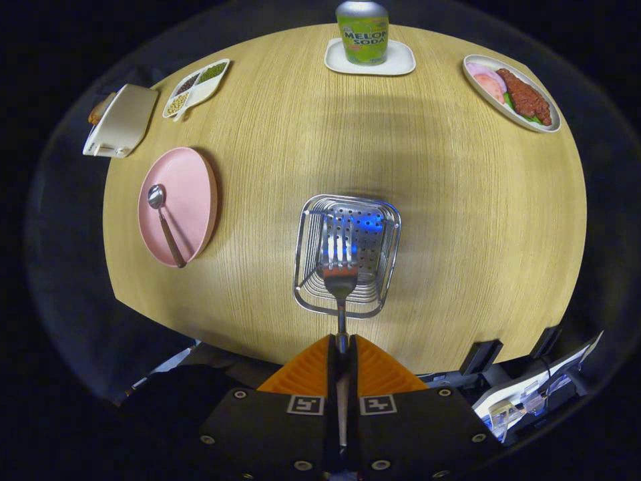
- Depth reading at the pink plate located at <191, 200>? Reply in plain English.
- It's 298 mm away.
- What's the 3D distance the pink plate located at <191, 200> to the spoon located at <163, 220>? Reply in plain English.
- Straight line: 70 mm.
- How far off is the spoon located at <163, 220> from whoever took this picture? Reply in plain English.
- Looks like 299 mm.
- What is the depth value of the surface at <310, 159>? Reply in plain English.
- Roughly 260 mm.
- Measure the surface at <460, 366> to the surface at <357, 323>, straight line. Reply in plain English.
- Approximately 218 mm.
